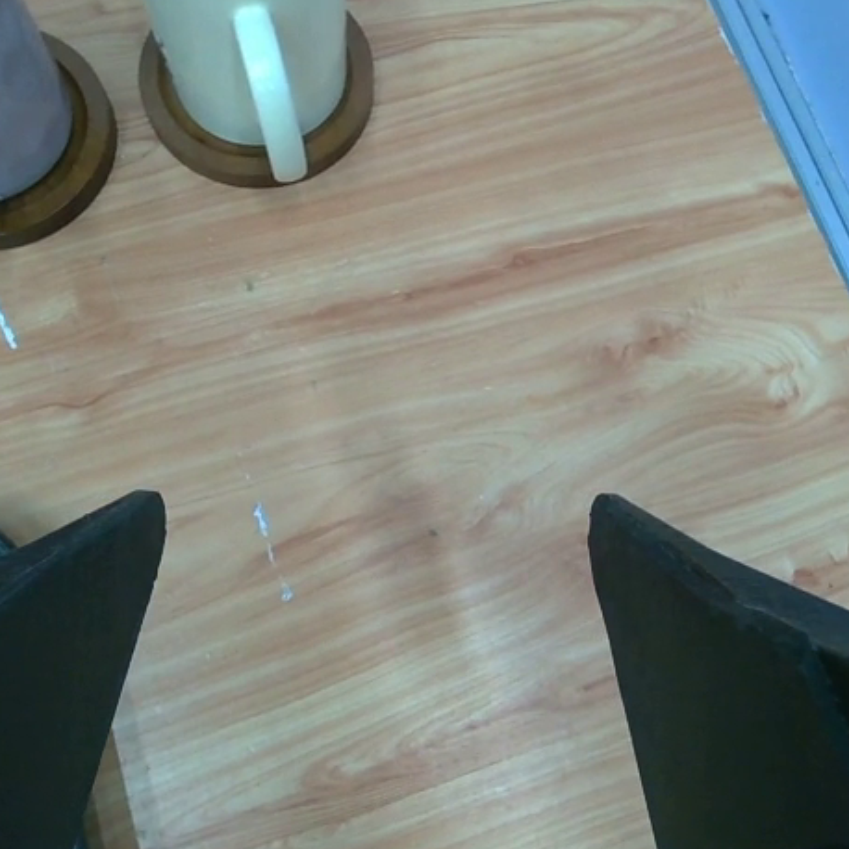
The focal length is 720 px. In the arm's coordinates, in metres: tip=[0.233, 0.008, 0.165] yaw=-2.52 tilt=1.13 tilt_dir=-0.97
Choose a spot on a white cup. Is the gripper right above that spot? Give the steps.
White cup: pixel (254, 49)
Where the gripper would land: (367, 562)
Offset right in the picture ≈ -0.042 m
Offset up in the picture ≈ 0.167 m
Picture right, in the arm's axes = (cos(yaw), sin(yaw)) = (cos(-2.52), sin(-2.52)) = (-0.813, -0.582)
Picture up, in the arm's axes = (-sin(yaw), cos(yaw)) = (0.582, -0.813)
Move = offset right · picture right + offset up · picture up = -0.042 · (-0.813, -0.582) + 0.167 · (0.582, -0.813) = (0.131, -0.111) m
Target = tip + move = (0.233, 0.008) + (0.131, -0.111) = (0.364, -0.103) m
Length of the move = √(0.131² + (-0.111)²) = 0.172 m
Lined up (within 0.02 m)? 0.172 ≥ 0.02, so no
